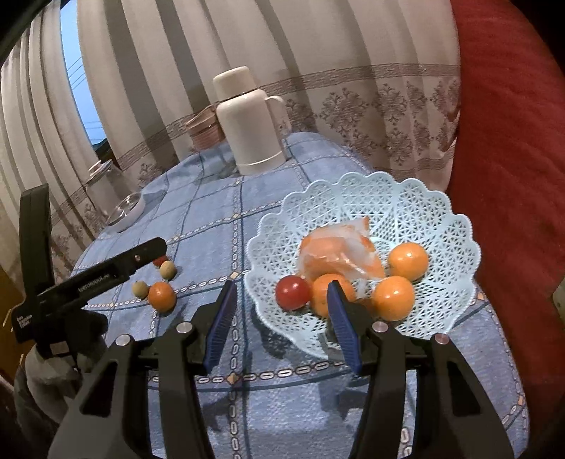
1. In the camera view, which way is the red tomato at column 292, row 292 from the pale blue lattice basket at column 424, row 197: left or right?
Left.
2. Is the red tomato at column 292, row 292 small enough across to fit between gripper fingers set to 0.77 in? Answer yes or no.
No.
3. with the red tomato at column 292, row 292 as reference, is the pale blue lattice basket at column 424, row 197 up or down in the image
Up.
